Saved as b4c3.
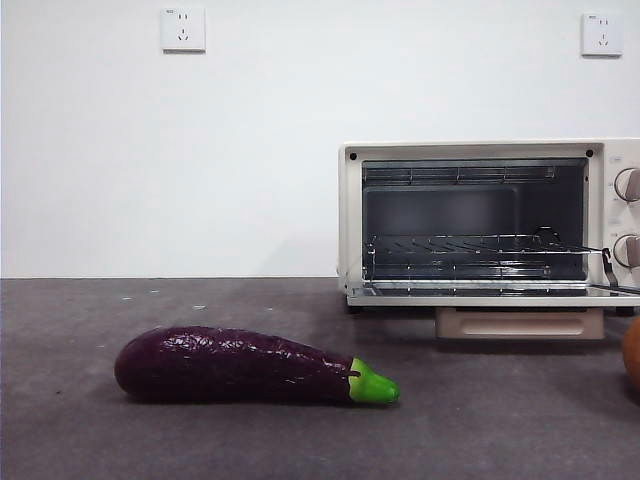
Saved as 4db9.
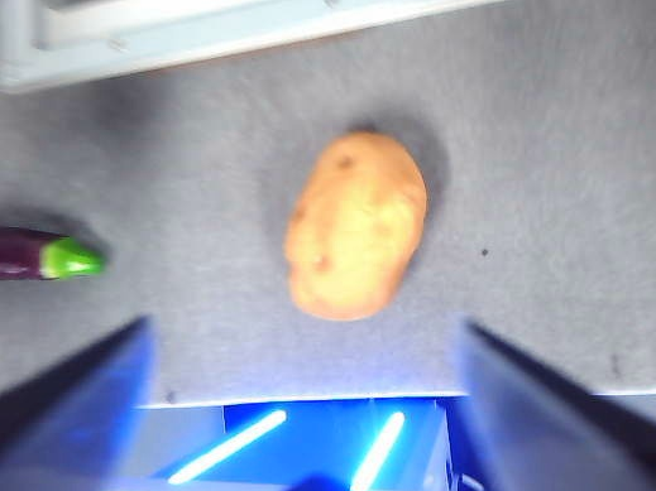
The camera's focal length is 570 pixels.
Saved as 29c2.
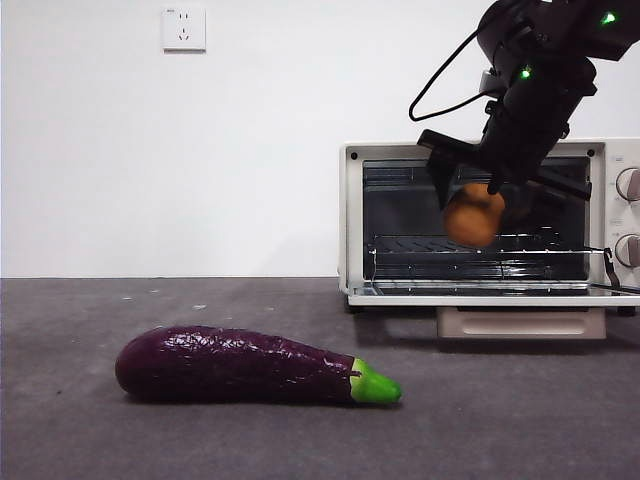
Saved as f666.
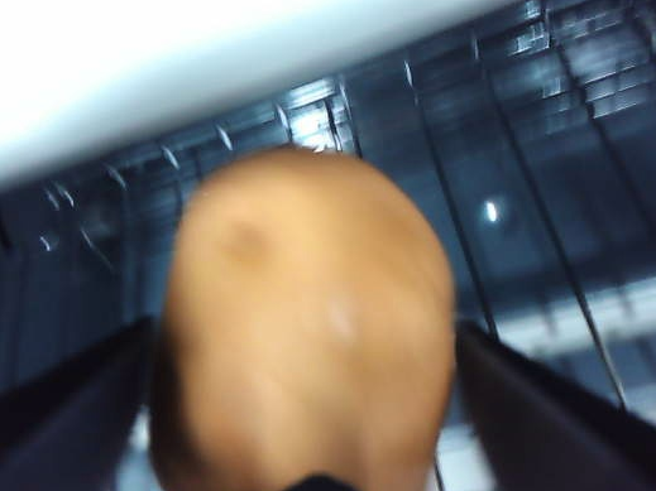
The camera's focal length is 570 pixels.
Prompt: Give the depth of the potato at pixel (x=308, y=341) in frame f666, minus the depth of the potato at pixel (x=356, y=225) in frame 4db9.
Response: -16.2cm.

